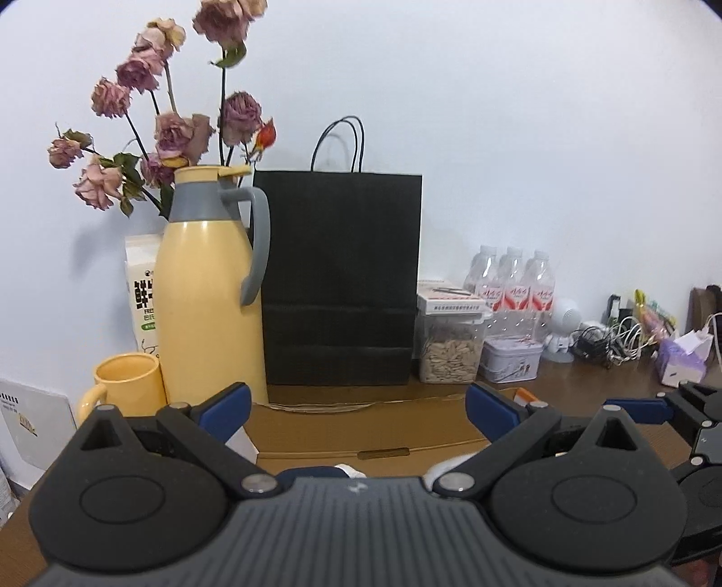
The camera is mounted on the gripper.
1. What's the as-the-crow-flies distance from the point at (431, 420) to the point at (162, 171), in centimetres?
Around 44.0 cm, point to point.
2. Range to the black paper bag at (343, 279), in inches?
About 19.6 in from the camera.
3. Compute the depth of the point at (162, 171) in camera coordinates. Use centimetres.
About 35.0 cm.
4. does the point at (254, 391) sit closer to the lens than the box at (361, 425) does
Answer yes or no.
No.
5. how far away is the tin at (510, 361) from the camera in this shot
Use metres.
The tin at (510, 361) sits about 0.527 m away.
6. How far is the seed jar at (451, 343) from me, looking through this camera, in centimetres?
It's roughly 51.6 cm from the lens.
